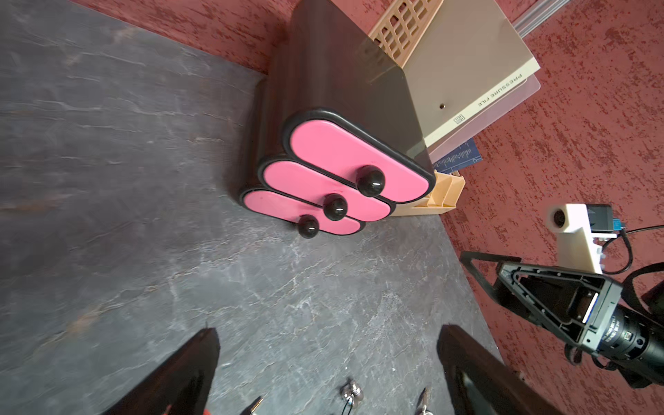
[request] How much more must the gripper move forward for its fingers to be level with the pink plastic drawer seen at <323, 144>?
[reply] Around 15.6 cm forward.
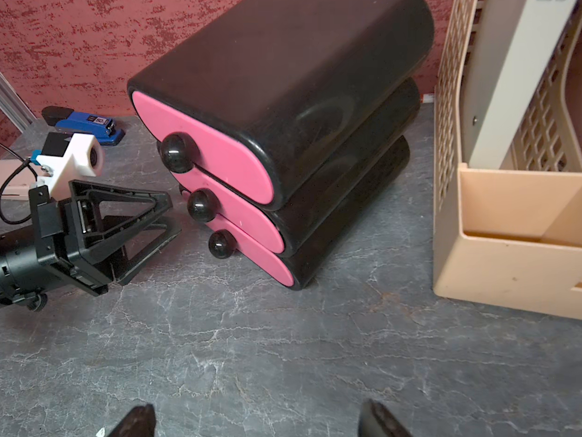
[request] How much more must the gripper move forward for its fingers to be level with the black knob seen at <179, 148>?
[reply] Around 18.3 cm forward.
